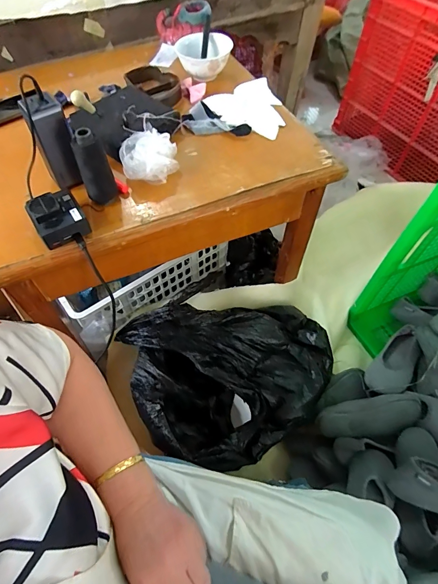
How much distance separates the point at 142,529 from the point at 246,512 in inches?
6.13

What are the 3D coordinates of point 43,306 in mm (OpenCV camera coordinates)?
(-305, 26, 570)

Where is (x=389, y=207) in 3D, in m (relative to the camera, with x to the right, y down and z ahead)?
(0.615, -0.303, 1.282)

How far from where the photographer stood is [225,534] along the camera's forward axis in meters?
0.41

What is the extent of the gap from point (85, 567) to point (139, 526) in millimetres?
90

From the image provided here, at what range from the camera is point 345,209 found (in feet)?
4.21

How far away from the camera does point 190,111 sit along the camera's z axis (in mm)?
693

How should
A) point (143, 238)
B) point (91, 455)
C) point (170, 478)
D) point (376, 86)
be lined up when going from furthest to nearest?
point (376, 86), point (143, 238), point (170, 478), point (91, 455)

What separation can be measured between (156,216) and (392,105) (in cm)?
128.8

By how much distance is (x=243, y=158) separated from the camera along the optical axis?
0.62 meters

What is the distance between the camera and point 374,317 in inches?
42.21

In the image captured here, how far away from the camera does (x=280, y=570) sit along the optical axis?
392mm

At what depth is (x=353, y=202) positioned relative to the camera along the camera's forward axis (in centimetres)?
130.1

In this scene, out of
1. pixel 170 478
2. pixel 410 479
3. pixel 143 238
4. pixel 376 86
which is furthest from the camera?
pixel 376 86

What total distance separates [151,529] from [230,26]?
47.88 inches

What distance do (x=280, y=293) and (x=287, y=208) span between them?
0.31 m

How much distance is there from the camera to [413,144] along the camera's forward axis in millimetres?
1372

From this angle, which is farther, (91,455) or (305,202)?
(305,202)

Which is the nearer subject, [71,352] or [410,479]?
[71,352]

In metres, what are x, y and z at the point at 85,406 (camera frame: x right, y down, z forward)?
(-0.151, 0.130, 0.368)

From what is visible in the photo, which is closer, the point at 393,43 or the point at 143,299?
the point at 143,299

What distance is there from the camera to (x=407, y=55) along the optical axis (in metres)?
1.27

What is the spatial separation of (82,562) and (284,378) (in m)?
0.63
